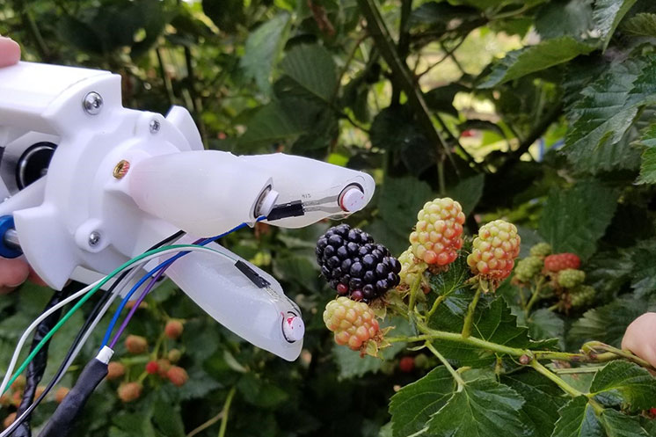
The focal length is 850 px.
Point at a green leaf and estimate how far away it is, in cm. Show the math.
Location: (535, 59)
Edge pixels: (480, 84), (591, 46)
Size in pixels = sqrt((591 - 480)^2 + (84 - 46)^2) = 117 px
True size ≈ 5.0 cm
Depth = focal length * true size / size in pixels = 850 * 5.0 / 117 = 36.3 cm
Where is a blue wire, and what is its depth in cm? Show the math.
Location: (155, 272)
Edge pixels: (100, 345), (266, 217)
Size in pixels = sqrt((266 - 100)^2 + (345 - 217)^2) = 210 px
True size ≈ 6.7 cm
Depth = focal length * true size / size in pixels = 850 * 6.7 / 210 = 27.1 cm
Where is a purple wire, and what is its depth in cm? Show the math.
Location: (142, 300)
Edge pixels: (109, 346), (200, 238)
Size in pixels = sqrt((200 - 109)^2 + (346 - 238)^2) = 141 px
True size ≈ 4.7 cm
Depth = focal length * true size / size in pixels = 850 * 4.7 / 141 = 28.3 cm
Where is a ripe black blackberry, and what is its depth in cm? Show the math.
Location: (356, 264)
Edge pixels: (319, 238), (391, 287)
Size in pixels = sqrt((391 - 319)^2 + (287 - 238)^2) = 87 px
True size ≈ 2.8 cm
Depth = focal length * true size / size in pixels = 850 * 2.8 / 87 = 27.4 cm
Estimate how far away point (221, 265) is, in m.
0.280
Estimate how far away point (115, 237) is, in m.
0.277
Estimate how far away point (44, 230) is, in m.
0.264
